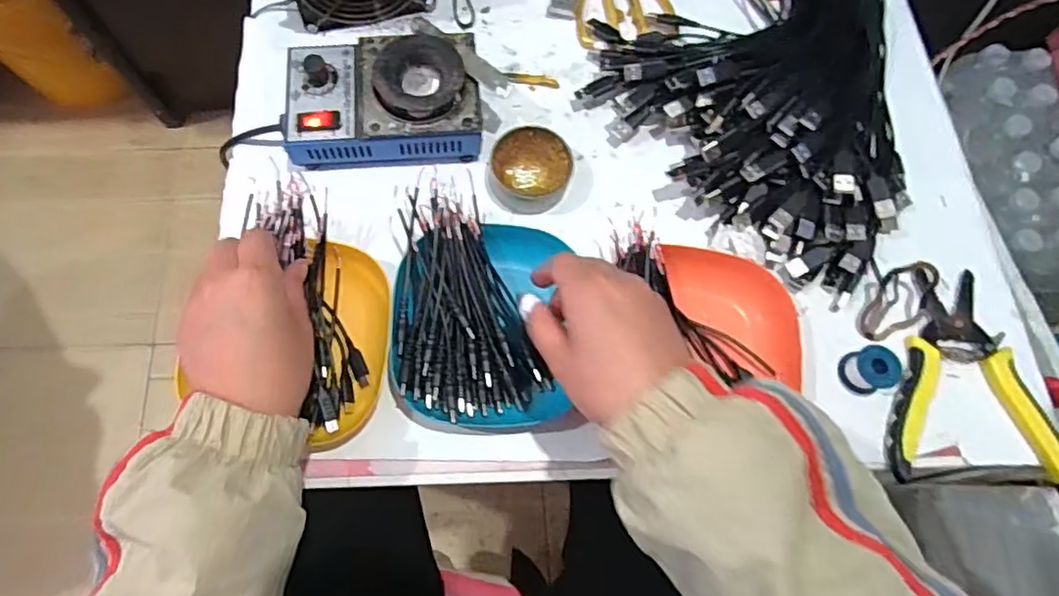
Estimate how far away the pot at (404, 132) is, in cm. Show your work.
Endpoints: (284, 109), (481, 99)
Actual span ~ 15.6 cm
Apparent span = sqrt((481 - 284)**2 + (109 - 99)**2) = 197 px
Focal length ~ 620 px
Depth = focal length * actual span / apparent span = 620 * 15.6 / 197 = 49.1 cm
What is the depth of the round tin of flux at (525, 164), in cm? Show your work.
Endpoints: (530, 126), (530, 213)
Actual span ~ 6.9 cm
Apparent span = 213 - 126 = 87 px
Depth = focal length * actual span / apparent span = 620 * 6.9 / 87 = 49.2 cm
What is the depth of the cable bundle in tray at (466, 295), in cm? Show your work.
Endpoints: (418, 186), (516, 412)
Actual span ~ 17.5 cm
Apparent span = sqrt((516 - 418)**2 + (412 - 186)**2) = 246 px
Depth = focal length * actual span / apparent span = 620 * 17.5 / 246 = 44.1 cm
